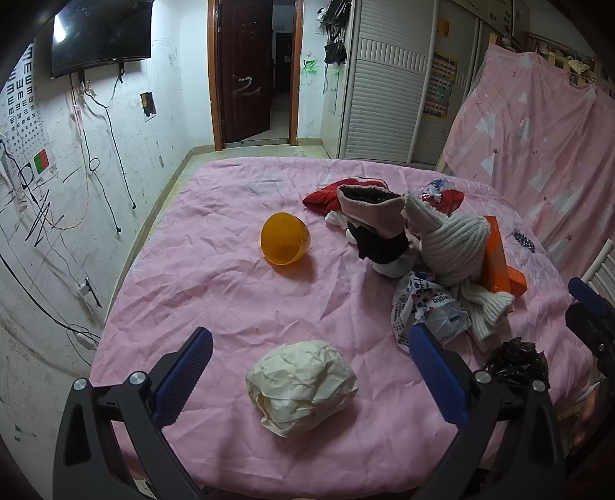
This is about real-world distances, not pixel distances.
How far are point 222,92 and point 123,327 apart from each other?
256.6cm

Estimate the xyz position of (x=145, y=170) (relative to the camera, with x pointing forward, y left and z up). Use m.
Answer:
(1.213, 1.096, 0.613)

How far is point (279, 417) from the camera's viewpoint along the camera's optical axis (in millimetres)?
93

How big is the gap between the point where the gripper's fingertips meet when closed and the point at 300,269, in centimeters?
6.8

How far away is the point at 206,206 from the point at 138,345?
6.65 inches

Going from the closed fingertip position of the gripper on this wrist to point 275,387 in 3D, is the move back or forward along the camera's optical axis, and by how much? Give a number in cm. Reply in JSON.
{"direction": "back", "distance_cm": 2.9}

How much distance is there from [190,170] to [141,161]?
2.586 feet

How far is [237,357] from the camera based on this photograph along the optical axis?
138 mm

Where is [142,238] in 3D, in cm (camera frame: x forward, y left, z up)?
(121.4, 105.2, 14.9)

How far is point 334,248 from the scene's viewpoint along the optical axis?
0.211 metres

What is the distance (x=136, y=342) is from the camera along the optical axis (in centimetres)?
13.3

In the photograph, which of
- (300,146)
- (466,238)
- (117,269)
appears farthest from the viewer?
(300,146)

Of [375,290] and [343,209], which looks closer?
[343,209]

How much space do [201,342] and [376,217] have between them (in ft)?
0.401

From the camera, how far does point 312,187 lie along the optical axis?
28.2 centimetres

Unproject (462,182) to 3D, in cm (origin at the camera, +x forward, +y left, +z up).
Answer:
(33.9, -27.5, 14.3)

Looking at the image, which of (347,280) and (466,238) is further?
(347,280)

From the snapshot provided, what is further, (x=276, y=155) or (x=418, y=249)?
(x=276, y=155)

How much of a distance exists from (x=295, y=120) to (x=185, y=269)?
2.477m

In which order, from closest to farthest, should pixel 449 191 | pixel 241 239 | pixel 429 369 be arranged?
pixel 429 369 < pixel 449 191 < pixel 241 239

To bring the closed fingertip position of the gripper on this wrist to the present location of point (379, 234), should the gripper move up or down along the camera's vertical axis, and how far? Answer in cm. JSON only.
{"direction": "up", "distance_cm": 5.4}

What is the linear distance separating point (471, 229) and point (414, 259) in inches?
2.11

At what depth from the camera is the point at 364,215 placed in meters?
0.145

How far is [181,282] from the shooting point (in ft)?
0.560

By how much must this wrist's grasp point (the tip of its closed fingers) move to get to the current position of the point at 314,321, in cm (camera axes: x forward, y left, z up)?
(2.8, -0.5, -0.6)

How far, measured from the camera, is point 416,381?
0.429 feet

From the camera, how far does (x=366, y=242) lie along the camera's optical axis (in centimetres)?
16.2
